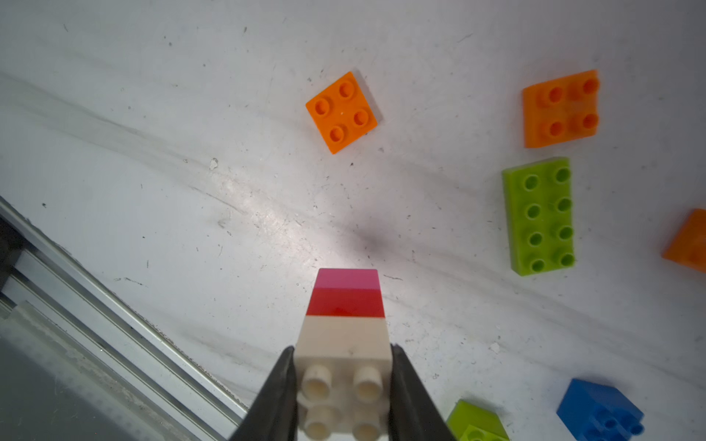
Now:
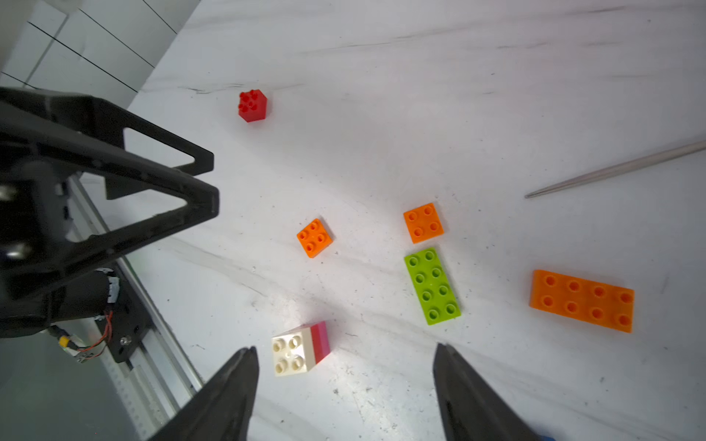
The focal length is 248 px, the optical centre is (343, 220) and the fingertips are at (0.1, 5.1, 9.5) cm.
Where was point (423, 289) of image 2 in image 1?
[534, 228]
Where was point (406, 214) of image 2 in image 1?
[541, 89]
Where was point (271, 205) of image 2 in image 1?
[240, 25]
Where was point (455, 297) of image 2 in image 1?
[574, 242]
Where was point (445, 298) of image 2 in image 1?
[565, 244]
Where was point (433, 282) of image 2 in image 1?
[554, 219]
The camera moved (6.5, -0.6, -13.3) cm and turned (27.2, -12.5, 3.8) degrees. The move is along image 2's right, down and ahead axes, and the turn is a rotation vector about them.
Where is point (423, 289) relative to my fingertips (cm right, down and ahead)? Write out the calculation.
Match in image 1: (534, 228)
Lens distortion: small
Without the rotation = (534, 228) rotated by (-27.2, 12.5, -3.8) degrees = (687, 356)
Shift in x = 687 - 423 = 264 px
Pixels from centre = 687 - 343 = 344 px
Depth = (focal length × move right - pixels from centre × move ahead) / shift = (248 × 6.5 - 344 × (-13.3)) / 264 = (1612 - (-4575.2)) / 264 = 6187.2 / 264 = 23.4 cm
Right of the camera ≈ 7.5 cm
Down from the camera ≈ 6.1 cm
Offset = (right, down, depth) - fingertips = (7.5, 6.1, 23.4) - (0.1, 5.1, 9.5) = (7.4, 1.0, 13.9) cm
If I closed now, would that point be between the fingertips? no
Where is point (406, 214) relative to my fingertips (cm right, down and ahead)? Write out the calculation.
Match in image 1: (541, 89)
Lens distortion: small
Without the rotation = (541, 89) rotated by (-27.2, 12.5, -3.8) degrees = (601, 190)
Shift in x = 601 - 406 = 195 px
Pixels from centre = 601 - 343 = 258 px
Depth = (focal length × move right - pixels from centre × move ahead) / shift = (248 × 6.5 - 258 × (-13.3)) / 195 = (1612 - (-3431.4)) / 195 = 5043.4 / 195 = 25.9 cm
Right of the camera = (x - centre x) × depth / focal length = (406 - 343) × 25.9 / 248 = 6.6 cm
Down from the camera = (y - centre y) × depth / focal length = (214 - 220) × 25.9 / 248 = -0.6 cm
Offset = (right, down, depth) - fingertips = (6.6, -0.6, 25.9) - (0.1, 5.1, 9.5) = (6.5, -5.7, 16.4) cm
If I closed now, would that point be between the fingertips? no
